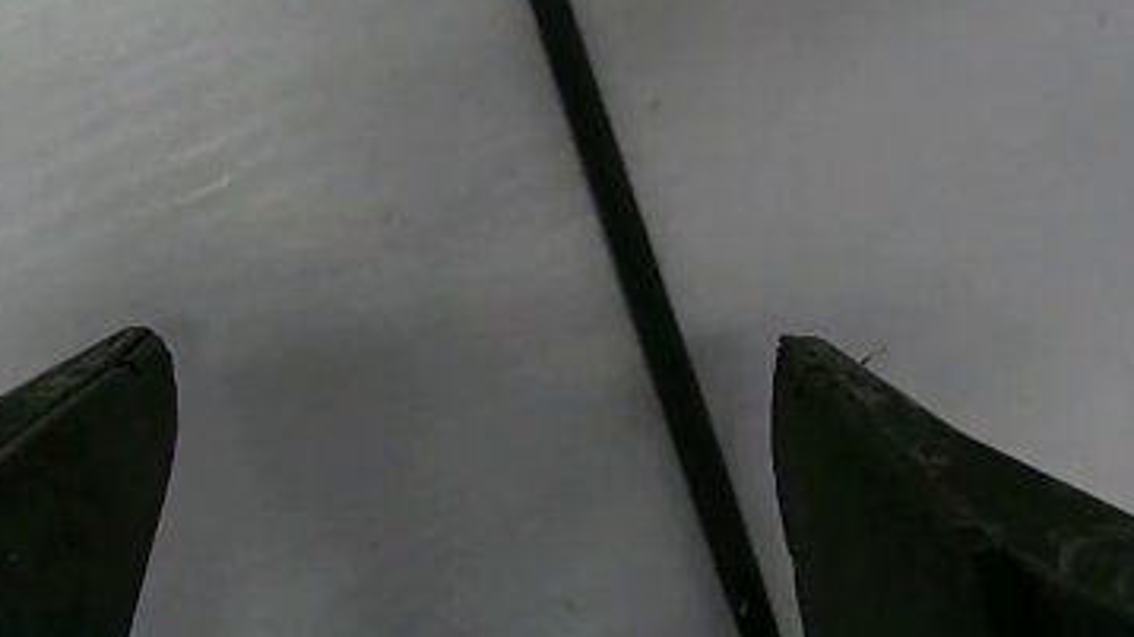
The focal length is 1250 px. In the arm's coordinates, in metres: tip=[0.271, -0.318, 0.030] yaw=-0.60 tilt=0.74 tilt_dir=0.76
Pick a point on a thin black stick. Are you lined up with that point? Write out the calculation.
Thin black stick: pixel (600, 169)
Spot straight below the gripper: (447, 327)
Gap right in the picture ≈ 0.020 m
Gap up in the picture ≈ 0.021 m
Picture right, in the arm's axes = (cos(yaw), sin(yaw)) = (cos(-0.60), sin(-0.60)) = (0.825, -0.565)
Picture up, in the arm's axes = (-sin(yaw), cos(yaw)) = (0.565, 0.825)
Move = gap right × picture right + gap up × picture up = 0.020 × (0.825, -0.565) + 0.021 × (0.565, 0.825) = (0.028, 0.006) m
New position = tip + move = (0.271, -0.318) + (0.028, 0.006) = (0.299, -0.312) m
Distance to move = √(0.028² + 0.006²) = 0.029 m
Lined up (within 0.02 m)? 0.029 ≥ 0.02, so no
